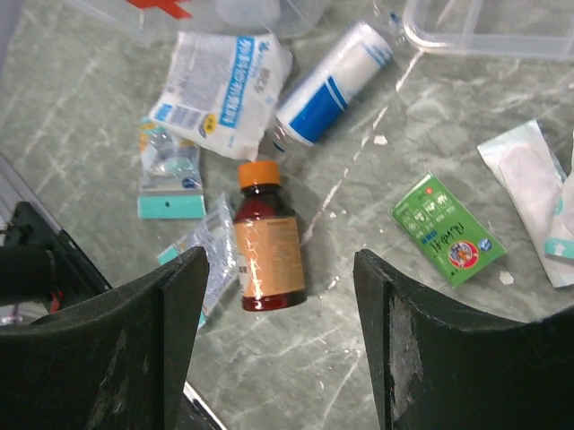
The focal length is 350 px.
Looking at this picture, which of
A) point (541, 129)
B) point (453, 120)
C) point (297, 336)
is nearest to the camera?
point (541, 129)

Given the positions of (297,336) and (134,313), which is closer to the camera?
(134,313)

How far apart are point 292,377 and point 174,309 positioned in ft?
0.588

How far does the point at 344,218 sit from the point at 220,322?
139mm

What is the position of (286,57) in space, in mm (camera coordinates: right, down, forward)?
(-5, -114, 258)

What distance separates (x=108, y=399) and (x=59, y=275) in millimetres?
379

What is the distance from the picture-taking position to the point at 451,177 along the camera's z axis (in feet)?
0.702

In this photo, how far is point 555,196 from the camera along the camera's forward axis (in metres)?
0.184

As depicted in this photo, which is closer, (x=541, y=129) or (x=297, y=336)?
(x=541, y=129)

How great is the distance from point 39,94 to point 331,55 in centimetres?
40.3

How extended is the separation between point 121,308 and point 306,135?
0.575ft

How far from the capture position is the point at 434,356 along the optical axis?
64 mm

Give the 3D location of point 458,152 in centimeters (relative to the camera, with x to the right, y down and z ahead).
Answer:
(10.0, -3.6, 21.2)

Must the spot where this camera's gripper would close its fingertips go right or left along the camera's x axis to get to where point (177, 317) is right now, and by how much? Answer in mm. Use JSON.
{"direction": "left", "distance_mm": 34}

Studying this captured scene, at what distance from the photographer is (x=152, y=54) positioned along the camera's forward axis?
13.33 inches

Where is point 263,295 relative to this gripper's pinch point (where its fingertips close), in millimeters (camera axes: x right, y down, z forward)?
(-16, 35, 73)

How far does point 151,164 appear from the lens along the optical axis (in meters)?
0.316

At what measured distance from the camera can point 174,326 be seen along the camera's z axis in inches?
4.33

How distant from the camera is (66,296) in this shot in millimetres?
374

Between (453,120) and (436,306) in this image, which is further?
(453,120)

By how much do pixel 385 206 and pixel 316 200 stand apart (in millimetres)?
50

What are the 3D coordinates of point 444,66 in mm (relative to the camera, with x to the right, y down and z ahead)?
(94, -91, 217)

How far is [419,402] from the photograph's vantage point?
73 mm

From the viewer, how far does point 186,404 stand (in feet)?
0.999

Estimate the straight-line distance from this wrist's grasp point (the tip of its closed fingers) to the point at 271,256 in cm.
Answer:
7.6

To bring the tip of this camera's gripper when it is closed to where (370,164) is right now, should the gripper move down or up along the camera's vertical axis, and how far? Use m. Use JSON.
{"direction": "up", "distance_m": 0.049}

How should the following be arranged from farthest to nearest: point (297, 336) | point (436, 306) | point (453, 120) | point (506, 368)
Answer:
point (297, 336)
point (453, 120)
point (436, 306)
point (506, 368)
